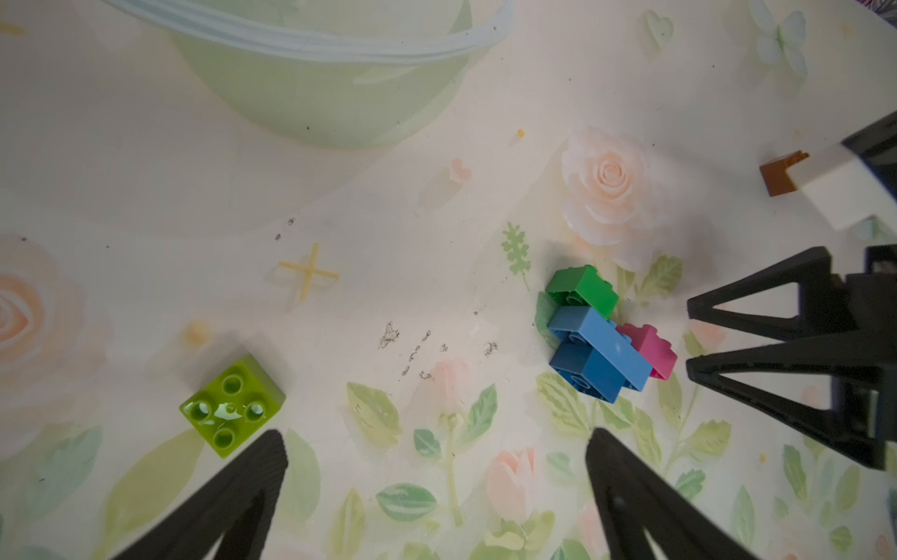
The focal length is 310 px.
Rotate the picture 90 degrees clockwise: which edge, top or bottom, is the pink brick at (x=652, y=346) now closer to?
Bottom
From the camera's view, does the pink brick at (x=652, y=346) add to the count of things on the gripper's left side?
No
